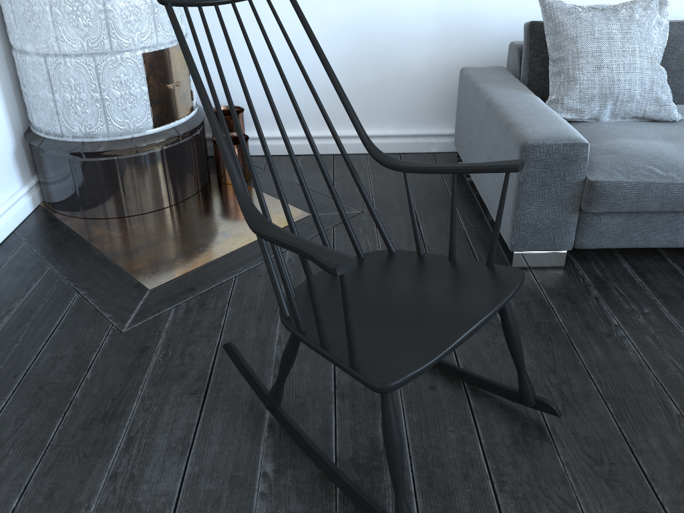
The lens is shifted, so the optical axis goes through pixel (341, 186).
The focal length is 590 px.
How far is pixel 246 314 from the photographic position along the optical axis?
6.11 feet

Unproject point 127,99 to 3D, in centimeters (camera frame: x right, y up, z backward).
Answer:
(-85, 34, -231)

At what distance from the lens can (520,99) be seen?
2262 mm

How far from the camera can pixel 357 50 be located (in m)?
2.89

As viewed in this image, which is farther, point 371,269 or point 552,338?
point 552,338

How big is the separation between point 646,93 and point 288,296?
5.73 ft

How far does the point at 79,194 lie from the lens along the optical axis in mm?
2419

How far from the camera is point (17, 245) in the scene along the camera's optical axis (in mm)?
2278

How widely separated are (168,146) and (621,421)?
190 centimetres

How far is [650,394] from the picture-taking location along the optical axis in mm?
1536

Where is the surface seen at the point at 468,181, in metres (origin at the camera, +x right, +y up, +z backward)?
(0.59, 0.02, -2.75)

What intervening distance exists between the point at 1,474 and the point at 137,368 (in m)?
0.40

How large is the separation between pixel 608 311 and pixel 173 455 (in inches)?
52.9

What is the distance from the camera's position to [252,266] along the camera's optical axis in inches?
83.5

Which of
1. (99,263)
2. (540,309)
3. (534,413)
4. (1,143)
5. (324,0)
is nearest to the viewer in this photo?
(534,413)

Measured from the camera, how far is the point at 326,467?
4.33 feet

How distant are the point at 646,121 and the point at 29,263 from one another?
2.42 m

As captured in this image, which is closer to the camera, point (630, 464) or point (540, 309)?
point (630, 464)

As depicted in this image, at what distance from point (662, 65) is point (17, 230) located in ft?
9.09

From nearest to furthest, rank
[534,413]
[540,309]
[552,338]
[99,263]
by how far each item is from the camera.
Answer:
[534,413] < [552,338] < [540,309] < [99,263]

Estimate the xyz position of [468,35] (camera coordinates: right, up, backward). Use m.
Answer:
(0.62, 0.74, -2.86)

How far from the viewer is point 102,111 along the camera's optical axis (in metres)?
2.30

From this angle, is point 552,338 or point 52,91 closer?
point 552,338
